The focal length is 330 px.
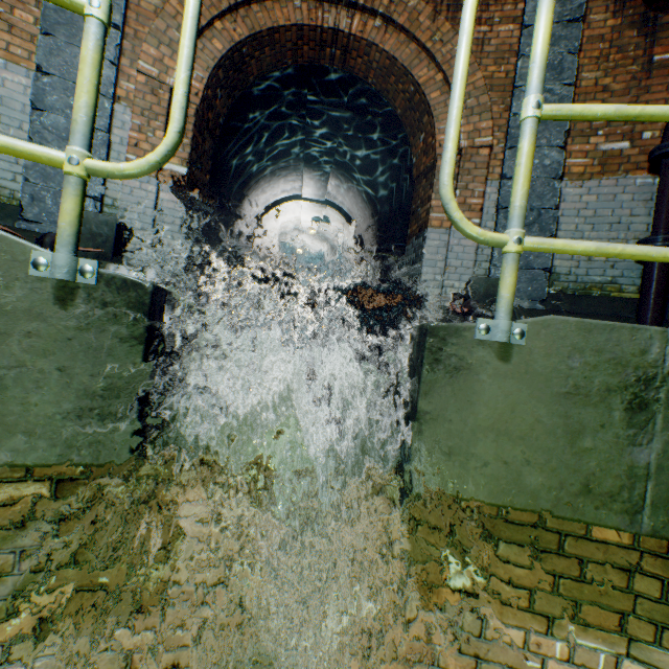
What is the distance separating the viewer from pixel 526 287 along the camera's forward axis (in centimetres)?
416

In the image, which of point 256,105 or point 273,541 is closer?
point 273,541

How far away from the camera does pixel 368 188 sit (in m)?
9.64

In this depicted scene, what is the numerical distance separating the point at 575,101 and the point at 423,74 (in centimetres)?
197

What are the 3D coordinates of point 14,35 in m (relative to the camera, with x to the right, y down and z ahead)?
(-3.30, -3.09, 3.45)

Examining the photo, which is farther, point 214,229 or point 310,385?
point 214,229

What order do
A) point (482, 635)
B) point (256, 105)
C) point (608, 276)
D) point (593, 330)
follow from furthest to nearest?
1. point (256, 105)
2. point (608, 276)
3. point (482, 635)
4. point (593, 330)

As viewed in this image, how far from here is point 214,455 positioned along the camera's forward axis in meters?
1.46

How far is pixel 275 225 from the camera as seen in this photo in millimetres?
14555

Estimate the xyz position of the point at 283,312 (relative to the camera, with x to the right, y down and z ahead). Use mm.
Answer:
(-3131, -1388, 20656)

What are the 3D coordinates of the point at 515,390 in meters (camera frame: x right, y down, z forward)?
(0.64, 0.20, 1.18)

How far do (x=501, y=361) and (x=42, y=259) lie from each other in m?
1.50

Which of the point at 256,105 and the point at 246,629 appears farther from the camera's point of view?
the point at 256,105

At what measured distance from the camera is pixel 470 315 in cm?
299

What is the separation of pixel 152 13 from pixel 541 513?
603 centimetres

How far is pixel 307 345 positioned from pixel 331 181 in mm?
9771

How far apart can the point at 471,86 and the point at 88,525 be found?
19.1 feet

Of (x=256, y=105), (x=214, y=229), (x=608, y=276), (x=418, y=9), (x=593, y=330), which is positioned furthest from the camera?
(x=214, y=229)

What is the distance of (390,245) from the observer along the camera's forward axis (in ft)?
29.5

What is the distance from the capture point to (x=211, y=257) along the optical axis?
8.31 metres

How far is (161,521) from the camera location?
56.2 inches

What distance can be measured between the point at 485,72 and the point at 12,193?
592 centimetres

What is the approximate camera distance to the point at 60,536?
1.34 m
